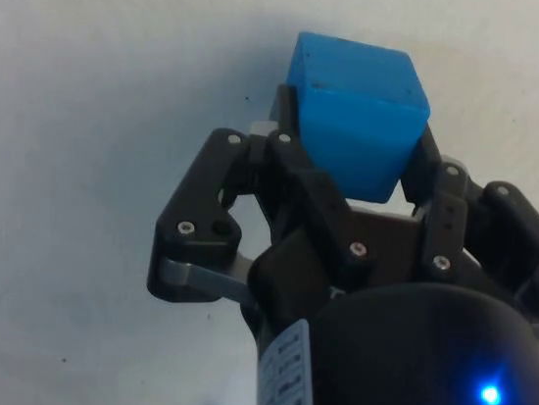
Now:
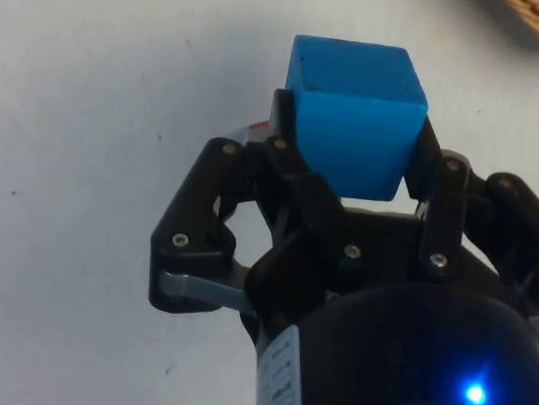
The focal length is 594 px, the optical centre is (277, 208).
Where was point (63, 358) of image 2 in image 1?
[44, 120]
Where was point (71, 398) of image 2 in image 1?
[36, 195]
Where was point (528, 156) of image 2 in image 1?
out of view
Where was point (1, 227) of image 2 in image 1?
out of view
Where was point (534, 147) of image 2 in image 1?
out of view
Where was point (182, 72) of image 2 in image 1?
out of view
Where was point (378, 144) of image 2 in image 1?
moved
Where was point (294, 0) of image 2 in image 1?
out of view
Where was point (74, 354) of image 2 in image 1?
[64, 118]
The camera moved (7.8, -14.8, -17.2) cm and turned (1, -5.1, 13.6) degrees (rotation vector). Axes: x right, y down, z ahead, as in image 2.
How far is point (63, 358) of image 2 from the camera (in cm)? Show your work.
Same point in image 1: (44, 120)
Lens distortion: small
With the camera's turn undone = (44, 120) rotated by (-1, 5.1, -13.6) degrees = (91, 182)
Disparity in y = 182 - 358 = -176 px
Pixels from centre = 182 - 208 = -26 px
Depth = (focal length × move down - pixels from centre × move ahead) / disparity = (594 × (-14.8) - (-26) × (-17.2)) / (-176) = (-8791.2 - 447.2) / (-176) = -9238.4 / (-176) = 52.5 cm
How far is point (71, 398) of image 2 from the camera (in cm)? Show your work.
Same point in image 1: (36, 195)
Lens distortion: small
With the camera's turn undone = (36, 195) rotated by (-1, 5.1, -13.6) degrees = (100, 255)
Disparity in y = 255 - 398 = -143 px
Pixels from centre = 255 - 208 = 47 px
Depth = (focal length × move down - pixels from centre × move ahead) / disparity = (594 × (-14.8) - 47 × (-17.2)) / (-143) = (-8791.2 - (-808.4)) / (-143) = -7982.8 / (-143) = 55.8 cm
